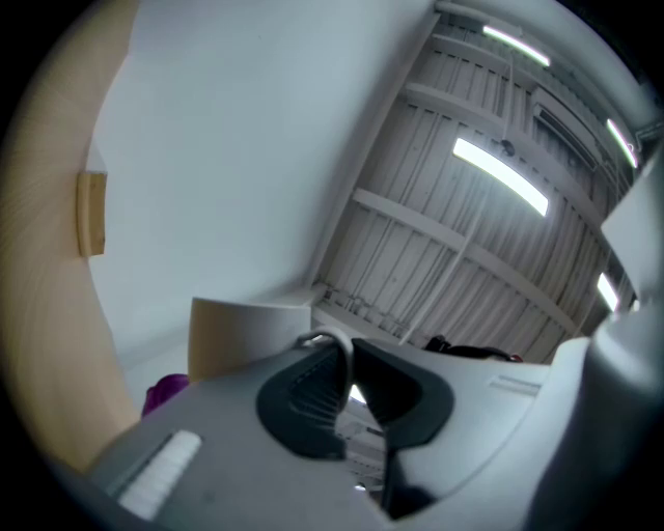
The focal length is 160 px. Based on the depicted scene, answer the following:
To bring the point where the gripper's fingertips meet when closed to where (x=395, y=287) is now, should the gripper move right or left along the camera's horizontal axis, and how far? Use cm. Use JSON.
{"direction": "right", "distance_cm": 70.8}

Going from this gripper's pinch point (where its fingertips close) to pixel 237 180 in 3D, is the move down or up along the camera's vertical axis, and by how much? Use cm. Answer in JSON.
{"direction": "up", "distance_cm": 47.3}

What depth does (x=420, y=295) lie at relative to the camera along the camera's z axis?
6.115 ft

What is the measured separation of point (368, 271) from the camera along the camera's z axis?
2.040 m

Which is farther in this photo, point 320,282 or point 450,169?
point 320,282

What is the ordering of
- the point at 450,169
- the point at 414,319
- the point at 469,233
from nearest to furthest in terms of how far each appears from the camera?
the point at 469,233 → the point at 450,169 → the point at 414,319

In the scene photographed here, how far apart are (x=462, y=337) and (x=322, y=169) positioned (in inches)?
104.85

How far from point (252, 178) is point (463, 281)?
7.632ft

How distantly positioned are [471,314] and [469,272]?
59.4 centimetres

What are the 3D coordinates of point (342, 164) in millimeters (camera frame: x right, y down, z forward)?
(23, -993, 1418)

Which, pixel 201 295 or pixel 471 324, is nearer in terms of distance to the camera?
pixel 201 295

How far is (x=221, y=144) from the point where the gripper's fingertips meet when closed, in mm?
876

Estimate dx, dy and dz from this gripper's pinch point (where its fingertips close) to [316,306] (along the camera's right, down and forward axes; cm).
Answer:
(-32.4, 53.0, 192.6)

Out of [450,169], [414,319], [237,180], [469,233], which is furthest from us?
[414,319]

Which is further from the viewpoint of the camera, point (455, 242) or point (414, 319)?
point (414, 319)

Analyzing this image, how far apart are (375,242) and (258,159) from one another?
1559 mm

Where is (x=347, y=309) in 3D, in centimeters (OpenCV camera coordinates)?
(9.5, 68.3, 222.9)

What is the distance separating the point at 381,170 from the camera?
1.770 meters

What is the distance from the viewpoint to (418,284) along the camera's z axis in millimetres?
1853

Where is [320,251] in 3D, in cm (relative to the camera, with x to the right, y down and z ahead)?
(-23.7, -13.4, 179.3)

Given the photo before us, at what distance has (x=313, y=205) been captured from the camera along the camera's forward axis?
1.380 meters

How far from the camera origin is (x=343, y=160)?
139.8 cm

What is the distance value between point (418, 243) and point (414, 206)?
443 mm

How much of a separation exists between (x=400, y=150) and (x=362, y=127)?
24.17 inches

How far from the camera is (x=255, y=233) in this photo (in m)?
0.947

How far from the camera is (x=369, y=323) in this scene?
2.147 m

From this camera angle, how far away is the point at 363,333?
74.52 inches
